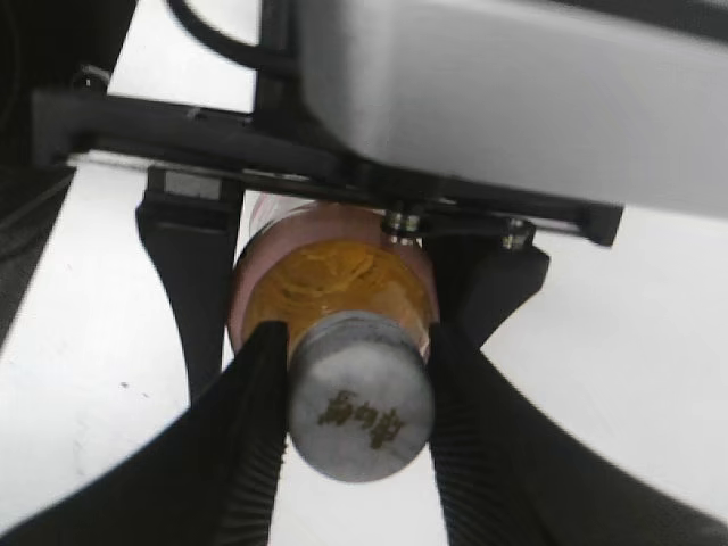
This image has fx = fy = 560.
**Question:** I want to know the distance between the gripper fingertips and the grey-white cap near <360, 391>. Give it in millimetres. Tell me briefly.
**Answer:** 20 mm in a straight line.

